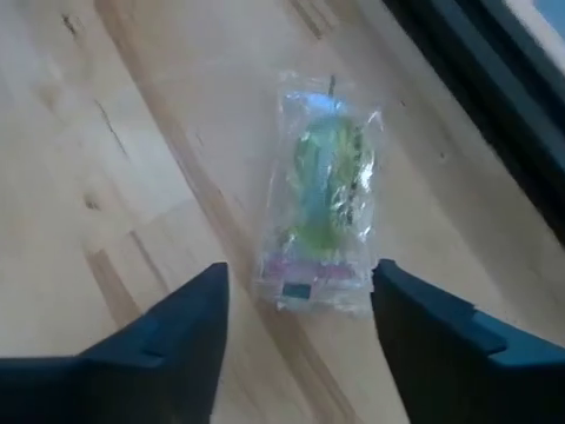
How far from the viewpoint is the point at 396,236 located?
5.08 inches

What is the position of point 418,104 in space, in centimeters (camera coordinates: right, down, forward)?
(4.8, -3.8, 13.8)

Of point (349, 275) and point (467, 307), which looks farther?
point (349, 275)

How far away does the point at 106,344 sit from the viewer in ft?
0.199

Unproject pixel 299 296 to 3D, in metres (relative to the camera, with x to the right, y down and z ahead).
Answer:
(0.006, 0.028, 0.127)

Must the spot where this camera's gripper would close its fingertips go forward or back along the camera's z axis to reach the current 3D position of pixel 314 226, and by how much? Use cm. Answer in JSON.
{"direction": "forward", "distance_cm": 2.1}

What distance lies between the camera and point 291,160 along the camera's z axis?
0.135 m

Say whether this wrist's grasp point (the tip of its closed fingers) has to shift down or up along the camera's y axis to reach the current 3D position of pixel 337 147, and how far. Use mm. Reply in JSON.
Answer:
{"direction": "up", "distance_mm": 41}

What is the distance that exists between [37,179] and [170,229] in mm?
55

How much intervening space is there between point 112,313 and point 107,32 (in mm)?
109

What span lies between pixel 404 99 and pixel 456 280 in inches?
2.56

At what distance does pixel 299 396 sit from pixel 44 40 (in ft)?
0.541

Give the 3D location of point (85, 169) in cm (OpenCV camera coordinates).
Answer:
(-7.3, -1.6, 13.8)

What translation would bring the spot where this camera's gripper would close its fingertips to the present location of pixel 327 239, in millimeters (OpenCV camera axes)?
(9, -9, 20)

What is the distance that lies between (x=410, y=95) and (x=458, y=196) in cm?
3.9

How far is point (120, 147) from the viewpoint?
5.47 inches

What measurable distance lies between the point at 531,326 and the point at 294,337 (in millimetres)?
75

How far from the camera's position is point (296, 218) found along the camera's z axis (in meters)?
0.131

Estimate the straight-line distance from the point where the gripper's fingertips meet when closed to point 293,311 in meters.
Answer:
0.022

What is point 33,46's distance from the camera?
0.149 m

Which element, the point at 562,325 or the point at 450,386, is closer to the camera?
the point at 450,386

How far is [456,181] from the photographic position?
132 millimetres

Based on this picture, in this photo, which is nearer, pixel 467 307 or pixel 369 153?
pixel 467 307

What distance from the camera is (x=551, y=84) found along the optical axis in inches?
4.86

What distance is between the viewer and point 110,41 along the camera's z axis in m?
0.148
